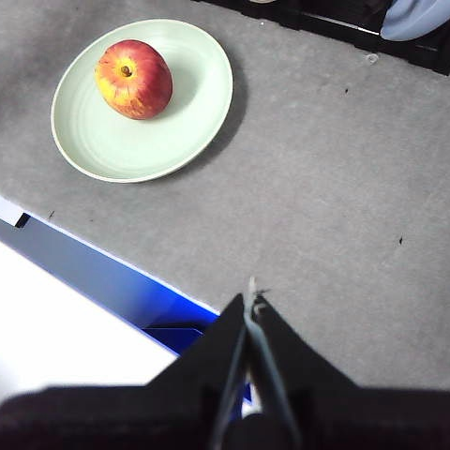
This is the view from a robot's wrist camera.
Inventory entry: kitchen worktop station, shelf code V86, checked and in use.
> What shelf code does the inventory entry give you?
The shelf code is V86.
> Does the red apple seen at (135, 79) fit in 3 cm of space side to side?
No.
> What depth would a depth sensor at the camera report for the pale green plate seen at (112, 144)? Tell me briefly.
Its depth is about 45.5 cm.
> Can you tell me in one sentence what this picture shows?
A red and yellow apple sits on a pale green plate on a grey surface, with dark gripper parts at the bottom of the view.
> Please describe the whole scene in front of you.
You are looking down at a grey surface with a pale green plate holding a single red and yellow apple. Along the top edge is a black rack-like object with a blue-grey item at the right. A blue and white area lies at the lower left, and your dark gripper is at the bottom.
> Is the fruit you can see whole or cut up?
It looks whole.
